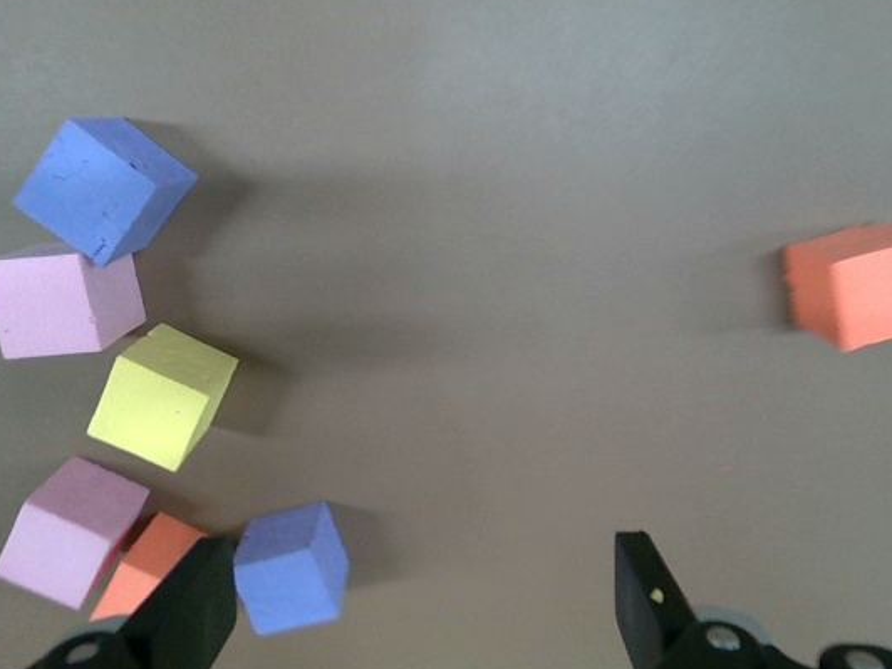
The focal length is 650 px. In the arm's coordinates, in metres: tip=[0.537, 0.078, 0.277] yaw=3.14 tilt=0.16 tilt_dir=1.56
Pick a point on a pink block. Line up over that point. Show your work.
Pink block: at (56, 304)
Spot straight below the gripper: (447, 279)
Error right in the picture ≈ -0.229 m
Error up in the picture ≈ 0.003 m
Picture right, in the arm's axes = (cos(yaw), sin(yaw)) = (cos(3.14), sin(3.14)) = (-1.000, 0.002)
Picture up, in the arm's axes = (-sin(yaw), cos(yaw)) = (-0.002, -1.000)
Move = error right × picture right + error up × picture up = -0.229 × (-1.000, 0.002) + 0.003 × (-0.002, -1.000) = (0.229, -0.003) m
Goal = tip + move = (0.537, 0.078) + (0.229, -0.003) = (0.766, 0.075) m
Length of the move = √(0.229² + (-0.003)²) = 0.229 m
Already lined up (within 0.02 m)? 0.229 ≥ 0.02, so no
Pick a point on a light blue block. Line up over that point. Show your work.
Light blue block: at (104, 186)
Spot straight below the gripper: (447, 279)
Error right in the picture ≈ -0.190 m
Error up in the picture ≈ 0.071 m
Picture right, in the arm's axes = (cos(yaw), sin(yaw)) = (cos(3.14), sin(3.14)) = (-1.000, 0.002)
Picture up, in the arm's axes = (-sin(yaw), cos(yaw)) = (-0.002, -1.000)
Move = error right × picture right + error up × picture up = -0.190 × (-1.000, 0.002) + 0.071 × (-0.002, -1.000) = (0.190, -0.071) m
Goal = tip + move = (0.537, 0.078) + (0.190, -0.071) = (0.727, 0.007) m
Length of the move = √(0.190² + (-0.071)²) = 0.203 m
Already lined up (within 0.02 m)? 0.203 ≥ 0.02, so no
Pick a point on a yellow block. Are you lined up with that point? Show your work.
Yellow block: at (168, 383)
Spot straight below the gripper: (447, 279)
Error right in the picture ≈ -0.168 m
Error up in the picture ≈ -0.046 m
Picture right, in the arm's axes = (cos(yaw), sin(yaw)) = (cos(3.14), sin(3.14)) = (-1.000, 0.002)
Picture up, in the arm's axes = (-sin(yaw), cos(yaw)) = (-0.002, -1.000)
Move = error right × picture right + error up × picture up = -0.168 × (-1.000, 0.002) + (-0.046) × (-0.002, -1.000) = (0.168, 0.046) m
Goal = tip + move = (0.537, 0.078) + (0.168, 0.046) = (0.705, 0.124) m
Length of the move = √(0.168² + 0.046²) = 0.174 m
Lined up (within 0.02 m)? 0.174 ≥ 0.02, so no
